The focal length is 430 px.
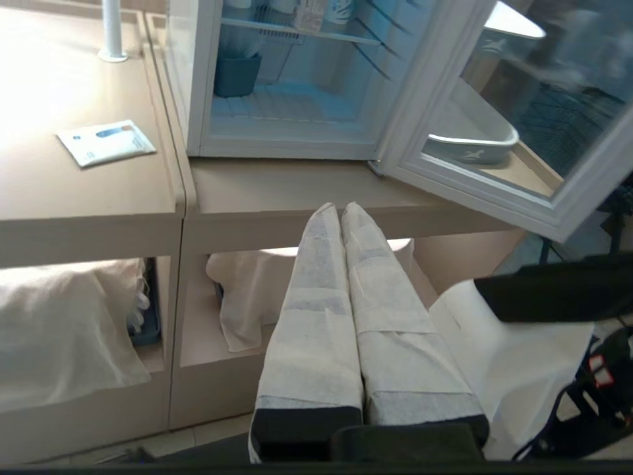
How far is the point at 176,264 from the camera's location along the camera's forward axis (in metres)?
0.717

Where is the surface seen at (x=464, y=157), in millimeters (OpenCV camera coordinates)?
(325, -177, 960)

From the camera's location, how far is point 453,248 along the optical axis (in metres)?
1.302

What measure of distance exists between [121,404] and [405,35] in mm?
993

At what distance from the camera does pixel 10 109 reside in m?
0.683

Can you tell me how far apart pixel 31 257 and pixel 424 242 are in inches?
44.11

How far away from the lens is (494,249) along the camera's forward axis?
1.167m

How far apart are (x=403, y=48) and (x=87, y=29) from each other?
709 mm

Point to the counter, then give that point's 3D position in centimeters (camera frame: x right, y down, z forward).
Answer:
(289,192), at (-4.7, -7.6, 73.0)

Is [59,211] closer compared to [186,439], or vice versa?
[59,211]

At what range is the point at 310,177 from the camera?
773mm

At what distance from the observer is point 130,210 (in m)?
0.598

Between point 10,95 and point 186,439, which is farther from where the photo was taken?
point 186,439

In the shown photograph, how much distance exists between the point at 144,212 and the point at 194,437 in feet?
2.899

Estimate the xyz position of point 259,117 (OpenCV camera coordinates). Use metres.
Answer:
(-0.103, -0.214, 0.768)

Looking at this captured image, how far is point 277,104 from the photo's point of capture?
2.680 ft

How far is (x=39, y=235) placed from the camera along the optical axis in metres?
0.563
